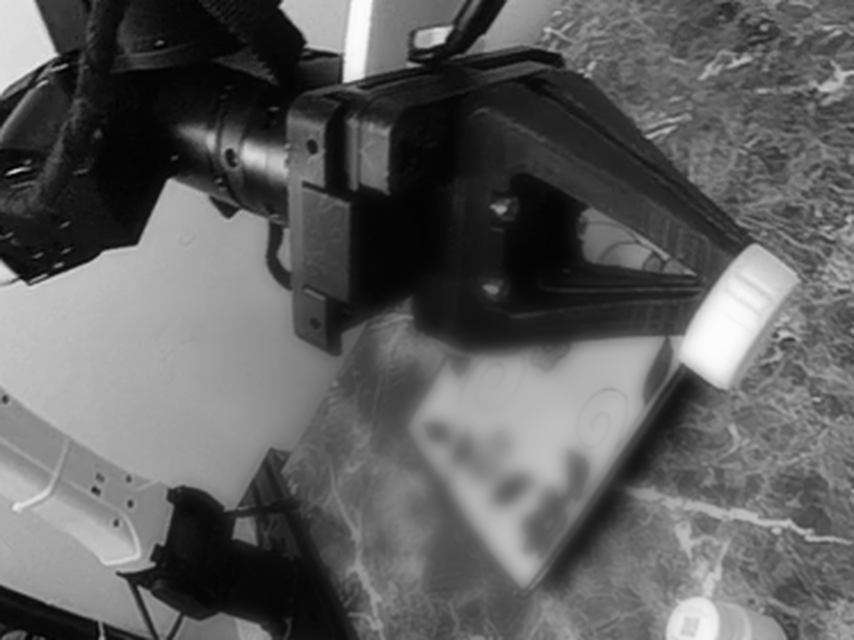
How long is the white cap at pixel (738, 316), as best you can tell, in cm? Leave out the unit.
3.0
